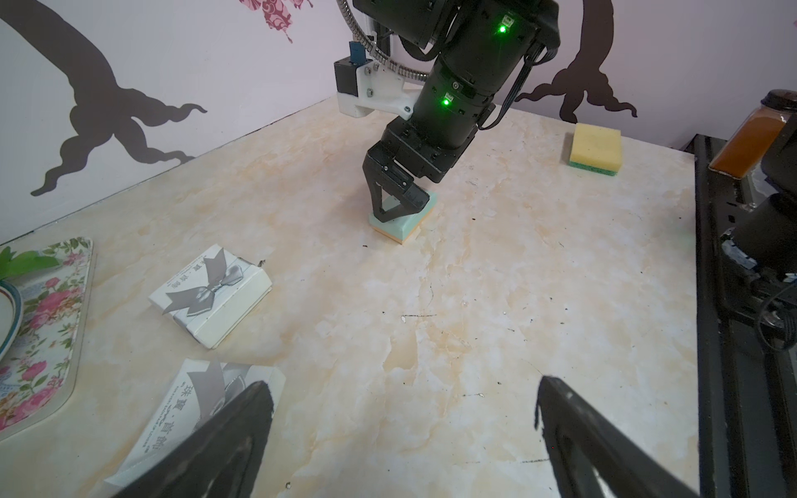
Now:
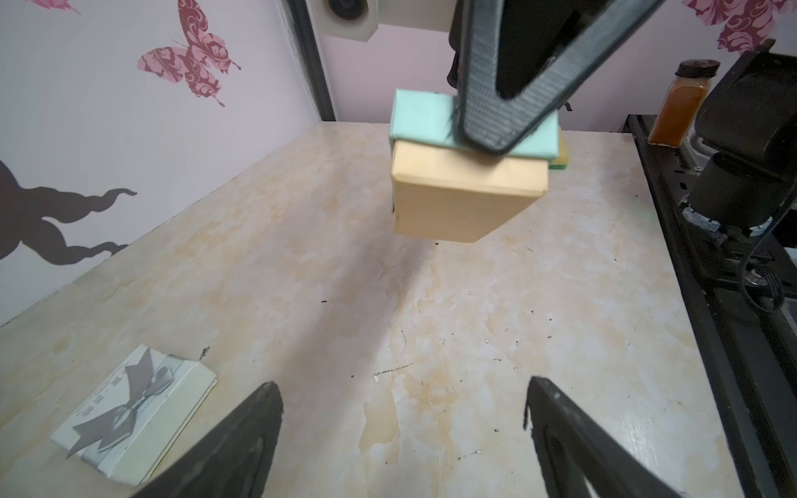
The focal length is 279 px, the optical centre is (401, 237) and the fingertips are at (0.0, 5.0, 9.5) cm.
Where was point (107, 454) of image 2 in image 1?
[193, 319]
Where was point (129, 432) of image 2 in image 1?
[210, 307]
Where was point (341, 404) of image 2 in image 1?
[371, 331]
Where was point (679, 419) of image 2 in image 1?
[661, 415]
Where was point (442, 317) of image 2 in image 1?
[468, 284]
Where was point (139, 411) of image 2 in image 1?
[216, 294]
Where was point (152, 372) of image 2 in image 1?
[226, 268]
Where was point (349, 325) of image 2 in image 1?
[385, 270]
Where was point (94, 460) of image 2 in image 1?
[183, 321]
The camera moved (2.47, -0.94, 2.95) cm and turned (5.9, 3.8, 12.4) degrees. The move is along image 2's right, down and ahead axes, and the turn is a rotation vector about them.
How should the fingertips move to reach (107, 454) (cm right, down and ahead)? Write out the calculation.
In image 1: (193, 319)
Lens distortion: small
With the camera's turn undone = (193, 319) rotated by (-5.9, -3.8, -12.4) degrees = (181, 407)
Parallax in x = 181 - 107 = 74 px
Pixels from centre = 181 - 401 = -220 px
Depth = (focal length * move right - pixels from centre * move ahead) / parallax = (279 * 2.47 - (-220) * 2.95) / 74 = (689.13 - (-649)) / 74 = 1338.13 / 74 = 18.1 cm
Right of the camera ~ -19.1 cm
Down from the camera ~ 13.2 cm
Offset = (right, down, depth) - fingertips = (-19.1, 13.2, 18.1) - (0.0, 5.0, 9.5) = (-19.1, 8.2, 8.6) cm
Would closing now pinch that exact spot? no
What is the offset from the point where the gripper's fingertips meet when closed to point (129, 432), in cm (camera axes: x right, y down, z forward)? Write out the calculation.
In image 1: (210, 307)
Lens distortion: small
With the camera's turn undone = (210, 307) rotated by (-5.9, -3.8, -12.4) degrees = (198, 388)
Parallax in x = 198 - 129 = 69 px
Pixels from centre = 198 - 401 = -203 px
Depth = (focal length * move right - pixels from centre * move ahead) / parallax = (279 * 2.47 - (-203) * 2.95) / 69 = (689.13 - (-598.85)) / 69 = 1287.98 / 69 = 18.7 cm
Right of the camera ~ -18.3 cm
Down from the camera ~ 12.3 cm
Offset = (right, down, depth) - fingertips = (-18.3, 12.3, 18.7) - (0.0, 5.0, 9.5) = (-18.3, 7.3, 9.2) cm
Would closing now pinch that exact spot? no
